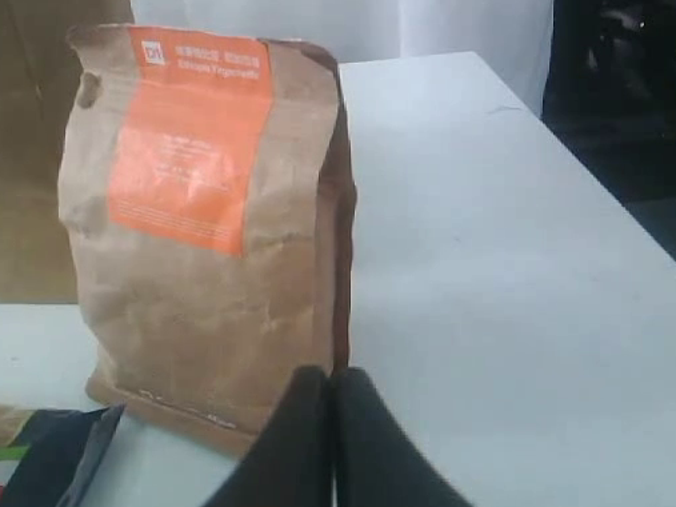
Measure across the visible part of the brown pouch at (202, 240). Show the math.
Physical size ~ 13.4 cm
Edges: (69, 233), (350, 248)
Size in pixels = sqrt((350 - 69)**2 + (248 - 233)**2) = 281 px
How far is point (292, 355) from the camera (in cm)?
28.2
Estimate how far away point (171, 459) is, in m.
0.33
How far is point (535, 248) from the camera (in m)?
0.43
